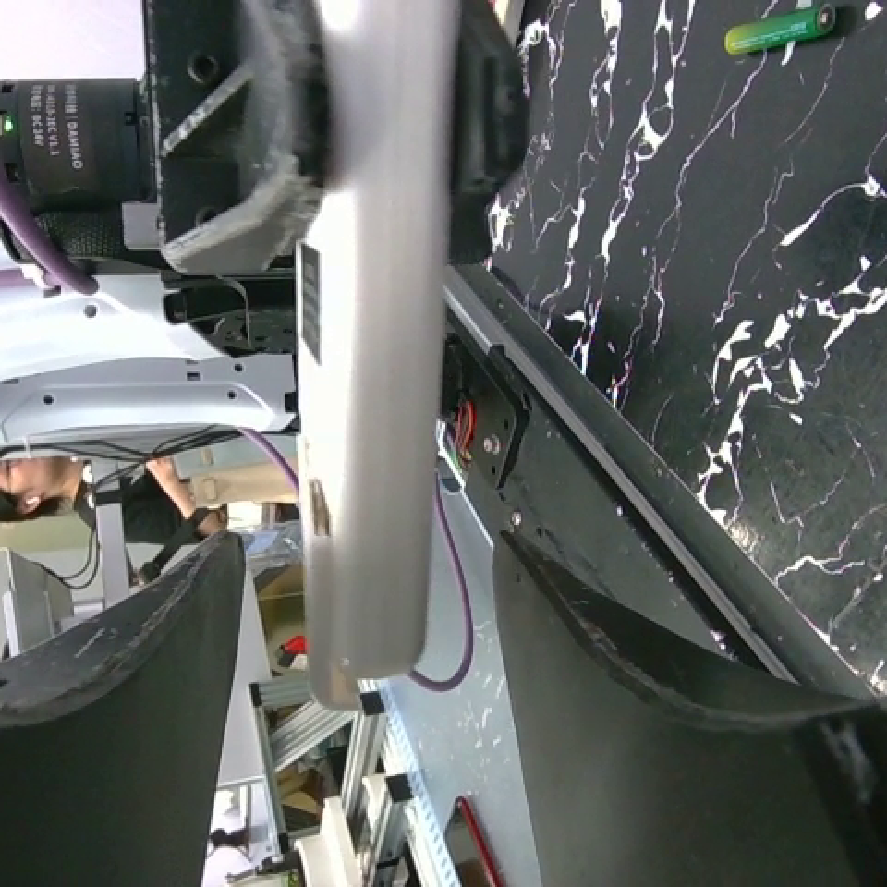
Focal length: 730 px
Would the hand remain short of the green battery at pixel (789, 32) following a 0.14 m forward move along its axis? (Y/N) Y
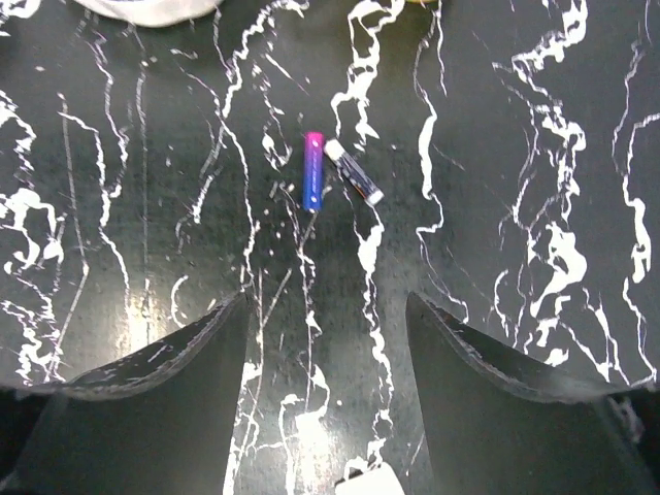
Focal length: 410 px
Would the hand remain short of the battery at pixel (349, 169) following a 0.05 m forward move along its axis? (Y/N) Y
